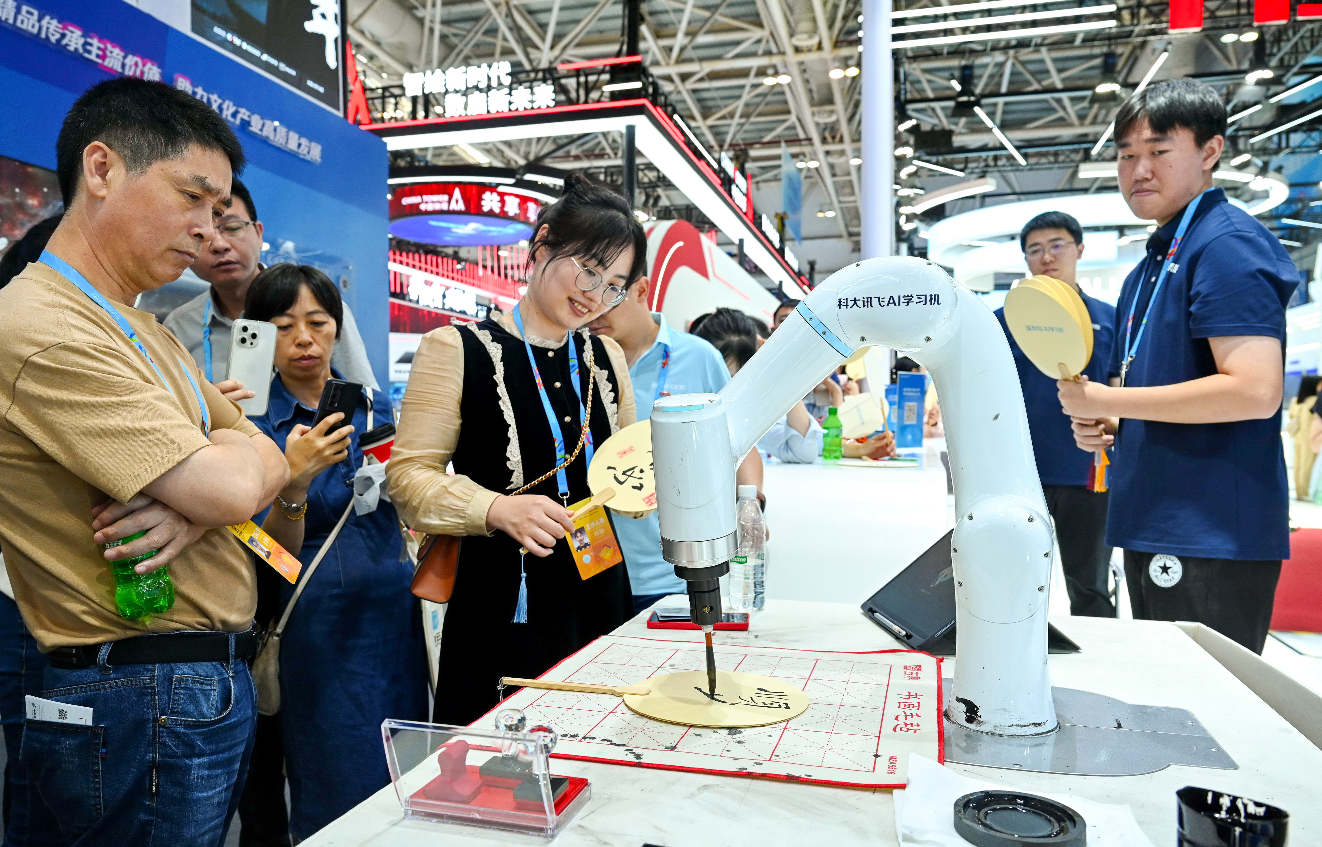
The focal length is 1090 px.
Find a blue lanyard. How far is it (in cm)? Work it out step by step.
Pixel: (549, 411)
Edge pixels: (517, 308), (567, 501)
Size in pixels = sqrt((567 - 517)^2 + (501 - 308)^2) = 199 px
Actual size ≈ 34.5 cm
Distance from the camera = focal length * actual size / size in pixels = 1090 * 34.5 / 199 = 189.0 cm
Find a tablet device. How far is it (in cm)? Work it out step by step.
Pixel: (931, 604)
Edge pixels: (878, 591), (1079, 649)
Size in pixels = sqrt((1079 - 878)^2 + (649 - 591)^2) = 209 px
Actual size ≈ 31.0 cm
Distance from the camera = focal length * actual size / size in pixels = 1090 * 31.0 / 209 = 161.7 cm
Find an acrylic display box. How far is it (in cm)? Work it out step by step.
Pixel: (481, 776)
Edge pixels: (386, 755), (587, 797)
Size in pixels = sqrt((587 - 386)^2 + (797 - 755)^2) = 205 px
Actual size ≈ 19.9 cm
Distance from the camera = focal length * actual size / size in pixels = 1090 * 19.9 / 205 = 105.8 cm
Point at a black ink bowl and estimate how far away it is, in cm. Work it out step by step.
Pixel: (1017, 821)
Edge pixels: (955, 814), (1087, 829)
Size in pixels = sqrt((1087 - 955)^2 + (829 - 814)^2) = 133 px
Actual size ≈ 12.2 cm
Distance from the camera = focal length * actual size / size in pixels = 1090 * 12.2 / 133 = 100.0 cm
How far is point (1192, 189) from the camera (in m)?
1.905
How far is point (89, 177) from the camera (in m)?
1.416
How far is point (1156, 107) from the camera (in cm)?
186.3
